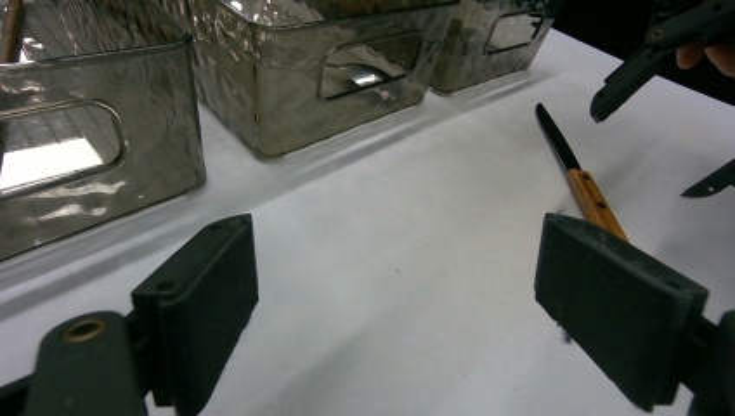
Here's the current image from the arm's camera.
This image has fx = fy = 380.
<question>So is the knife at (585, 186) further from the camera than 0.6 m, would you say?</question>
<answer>no</answer>
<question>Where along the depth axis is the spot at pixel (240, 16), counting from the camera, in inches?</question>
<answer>The spot at pixel (240, 16) sits about 6.6 in away.</answer>
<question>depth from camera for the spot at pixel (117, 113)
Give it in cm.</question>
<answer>Roughly 14.0 cm.</answer>
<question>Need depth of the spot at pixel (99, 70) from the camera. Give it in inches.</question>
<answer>It's about 5.0 in away.</answer>
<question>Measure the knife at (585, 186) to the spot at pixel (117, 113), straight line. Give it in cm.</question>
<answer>Close to 25.7 cm.</answer>
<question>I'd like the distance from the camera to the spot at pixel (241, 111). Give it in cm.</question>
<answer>Roughly 20.7 cm.</answer>
